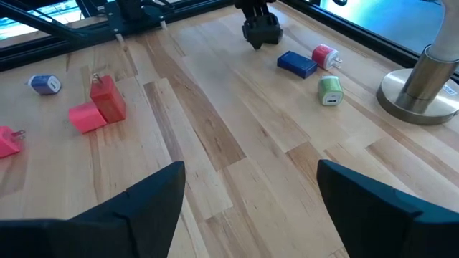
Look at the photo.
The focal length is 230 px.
If this photo were flipped vertically, top to bottom, would the blue block at (x=292, y=61) be on the right or left side of the red block at (x=105, y=96)?
(A) right (B) left
-> (A) right
In pixel coordinates, is x of the red block at (x=105, y=96) minus x of the blue block at (x=292, y=61) positive or negative?
(A) positive (B) negative
-> (B) negative
